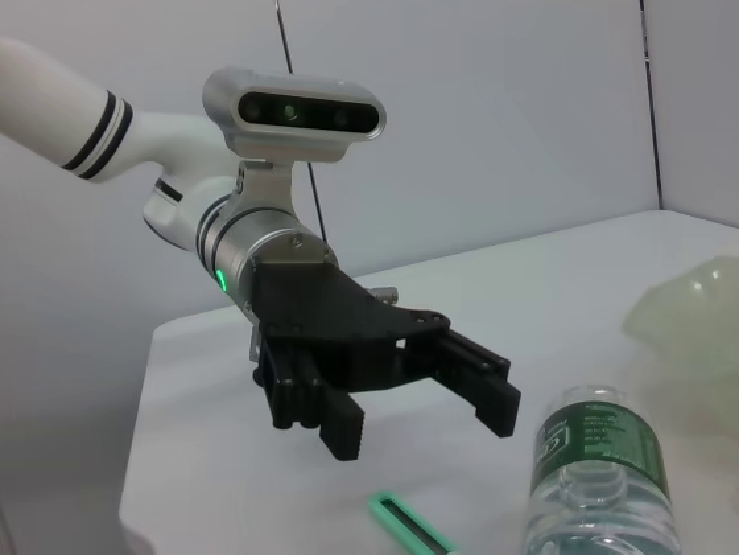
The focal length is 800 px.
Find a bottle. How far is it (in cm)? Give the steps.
Pixel: (601, 492)
Opposite edges: (533, 470), (664, 470)
Size in the image = 664 - 533 = 131 px
True size ≈ 5.4 cm
Depth = focal length · true size / size in the image = 800 · 5.4 / 131 = 33.0 cm
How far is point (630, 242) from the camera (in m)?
0.84
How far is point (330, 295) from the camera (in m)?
0.37
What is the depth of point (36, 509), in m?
0.87
